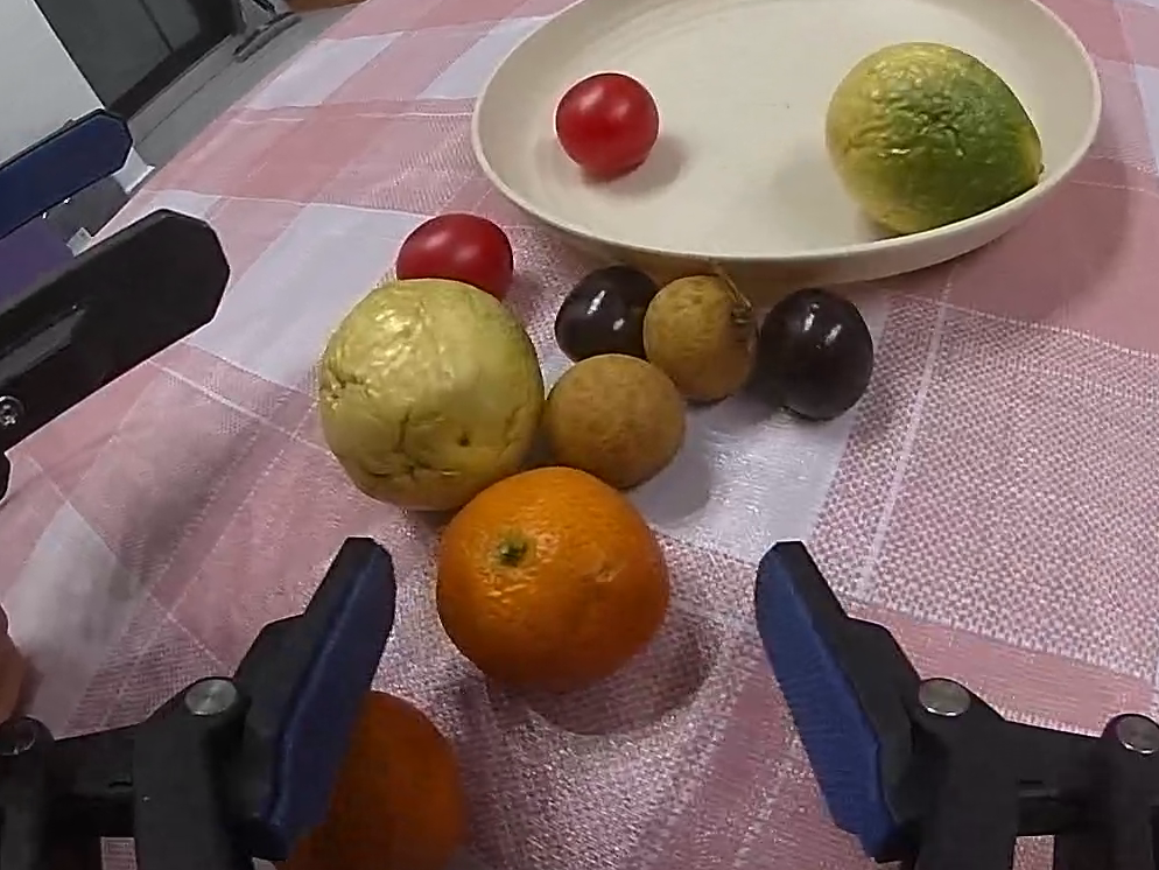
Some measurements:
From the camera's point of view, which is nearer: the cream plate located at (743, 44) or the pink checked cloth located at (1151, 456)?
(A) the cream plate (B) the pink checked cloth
(B)
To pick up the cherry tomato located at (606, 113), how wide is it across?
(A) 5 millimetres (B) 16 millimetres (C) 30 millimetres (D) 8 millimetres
(C)
